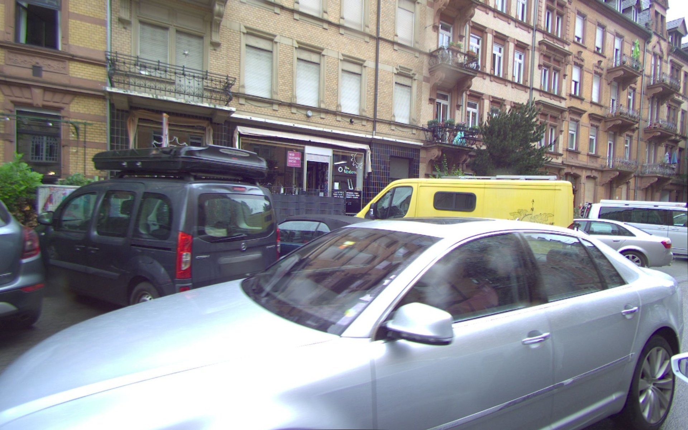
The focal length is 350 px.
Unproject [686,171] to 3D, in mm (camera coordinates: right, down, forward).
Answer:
(31303, -4090, 32554)

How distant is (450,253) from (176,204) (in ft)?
9.90

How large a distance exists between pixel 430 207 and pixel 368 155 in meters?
9.52

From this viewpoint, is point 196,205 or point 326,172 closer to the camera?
point 196,205

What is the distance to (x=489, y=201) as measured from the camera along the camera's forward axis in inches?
263

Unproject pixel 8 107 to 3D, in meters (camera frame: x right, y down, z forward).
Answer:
(-9.71, -3.04, 10.13)

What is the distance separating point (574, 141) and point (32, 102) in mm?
29708

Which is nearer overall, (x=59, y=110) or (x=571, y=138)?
(x=59, y=110)

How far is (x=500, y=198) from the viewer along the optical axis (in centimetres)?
659

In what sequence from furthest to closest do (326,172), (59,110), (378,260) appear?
(326,172) > (59,110) > (378,260)

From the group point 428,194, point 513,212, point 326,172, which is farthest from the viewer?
point 326,172

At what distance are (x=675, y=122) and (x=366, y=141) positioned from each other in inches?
1415

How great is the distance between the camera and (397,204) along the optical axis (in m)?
7.61

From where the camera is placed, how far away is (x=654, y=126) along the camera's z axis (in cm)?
2918

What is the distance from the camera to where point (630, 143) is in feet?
97.0

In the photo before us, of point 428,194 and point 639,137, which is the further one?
point 639,137

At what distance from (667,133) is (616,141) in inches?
269

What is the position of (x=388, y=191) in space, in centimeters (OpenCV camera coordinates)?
(91, -53, 757)

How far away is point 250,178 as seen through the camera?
4916mm

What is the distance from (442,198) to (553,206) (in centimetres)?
193

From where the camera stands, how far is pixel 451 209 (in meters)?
7.02

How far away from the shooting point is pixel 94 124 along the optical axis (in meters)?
11.2

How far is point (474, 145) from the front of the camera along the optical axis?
56.9 ft
